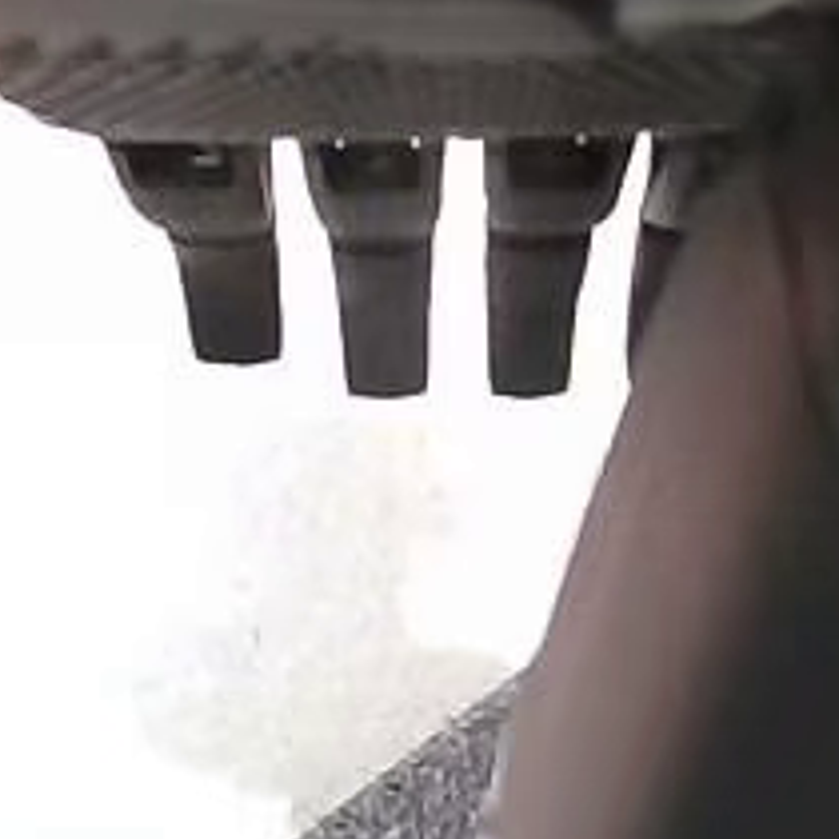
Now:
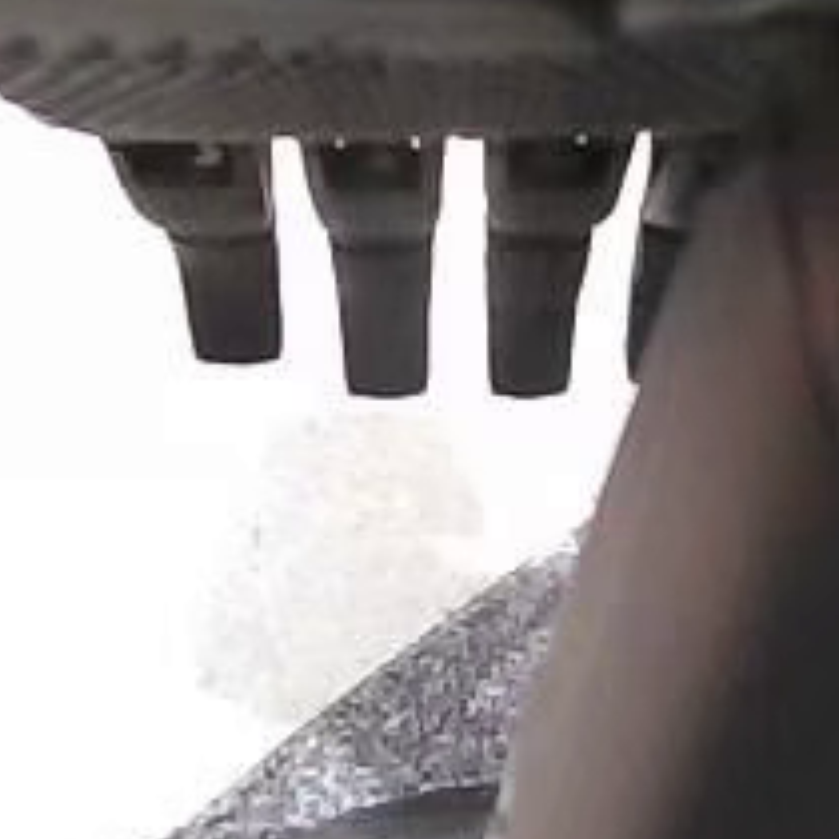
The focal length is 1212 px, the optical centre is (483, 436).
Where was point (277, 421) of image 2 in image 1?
[274, 524]
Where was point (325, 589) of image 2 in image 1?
[321, 696]
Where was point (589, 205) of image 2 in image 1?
on the gripper
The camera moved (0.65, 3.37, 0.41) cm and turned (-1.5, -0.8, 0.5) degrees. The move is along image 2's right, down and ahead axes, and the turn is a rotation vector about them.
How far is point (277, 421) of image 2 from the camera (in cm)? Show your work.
Same point in image 1: (274, 524)
Lens distortion: small
Corrected for the turn = (274, 524) rotated by (1.5, 0.8, -0.5) degrees = (292, 494)
Parallax in y = 494 − 421 = 73 px
Pixels from centre = 494 − 436 = 58 px
Depth = (focal length × move down − pixels from centre × move ahead) ÷ parallax = (1212 × 3.37 − 58 × 0.41) ÷ 73 = (4084.44 − 23.78) ÷ 73 = 4060.66 ÷ 73 = 55.6 cm
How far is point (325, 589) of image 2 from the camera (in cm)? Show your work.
Same point in image 1: (321, 696)
Lens distortion: small
Corrected for the turn = (321, 696) rotated by (1.5, 0.8, -0.5) degrees = (341, 664)
Parallax in y = 664 − 589 = 75 px
Pixels from centre = 664 − 436 = 228 px
Depth = (focal length × move down − pixels from centre × move ahead) ÷ parallax = (1212 × 3.37 − 228 × 0.41) ÷ 75 = (4084.44 − 93.48) ÷ 75 = 3990.96 ÷ 75 = 53.2 cm
